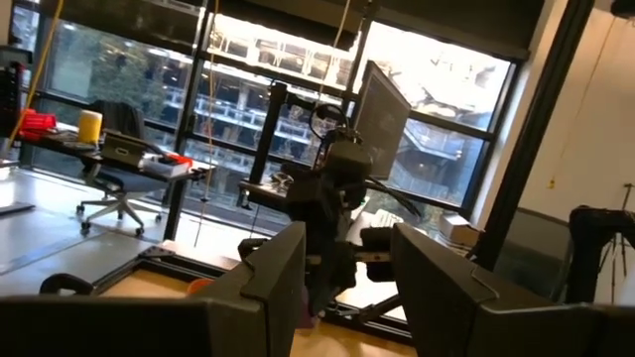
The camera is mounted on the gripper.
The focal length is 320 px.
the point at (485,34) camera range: 325.3 centimeters
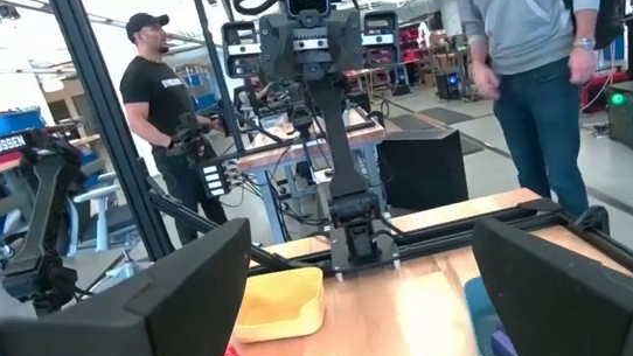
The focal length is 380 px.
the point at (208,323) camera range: 7.7 centimeters
